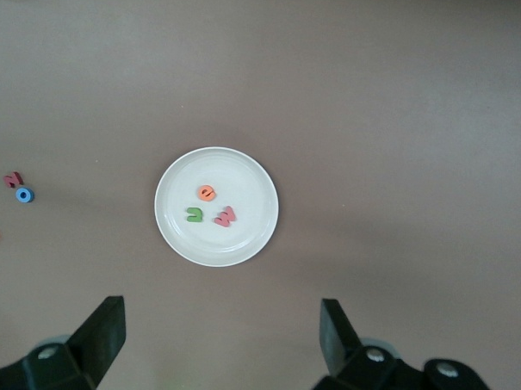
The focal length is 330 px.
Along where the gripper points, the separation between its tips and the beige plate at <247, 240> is 39.0 cm.
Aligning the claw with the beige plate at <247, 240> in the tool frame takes 1.4 cm right and 8.0 cm down.
